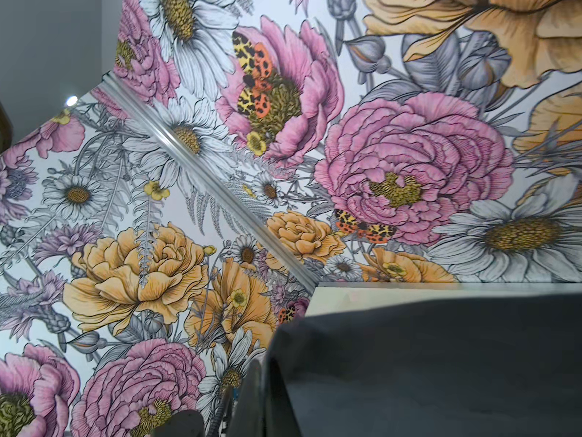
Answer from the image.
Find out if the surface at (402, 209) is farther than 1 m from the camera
no
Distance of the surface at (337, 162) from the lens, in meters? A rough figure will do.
roughly 0.56 m
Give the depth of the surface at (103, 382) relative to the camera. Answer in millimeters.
roughly 529 mm
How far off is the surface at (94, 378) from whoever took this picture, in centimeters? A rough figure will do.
roughly 52 cm
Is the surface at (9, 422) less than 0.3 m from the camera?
no
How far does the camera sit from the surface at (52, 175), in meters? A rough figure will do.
roughly 0.55 m
